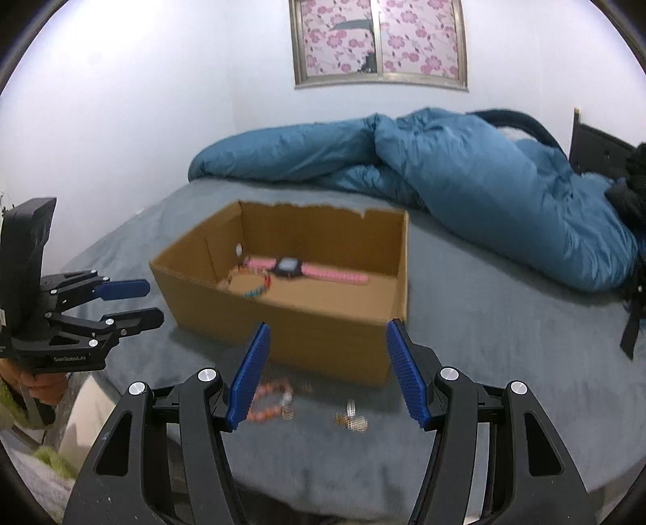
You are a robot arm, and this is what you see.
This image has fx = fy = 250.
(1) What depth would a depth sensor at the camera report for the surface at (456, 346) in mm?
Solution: 279 millimeters
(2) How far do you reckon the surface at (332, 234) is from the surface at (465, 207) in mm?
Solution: 265 millimeters
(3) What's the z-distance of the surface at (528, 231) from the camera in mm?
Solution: 324 millimeters
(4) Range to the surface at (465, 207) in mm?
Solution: 419 millimeters
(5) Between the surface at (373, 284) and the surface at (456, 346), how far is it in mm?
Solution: 162 millimeters
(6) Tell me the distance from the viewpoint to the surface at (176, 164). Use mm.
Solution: 1468 millimeters
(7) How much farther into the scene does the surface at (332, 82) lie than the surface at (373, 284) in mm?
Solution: 1171 millimeters
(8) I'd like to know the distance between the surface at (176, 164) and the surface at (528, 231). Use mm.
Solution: 1997 millimeters
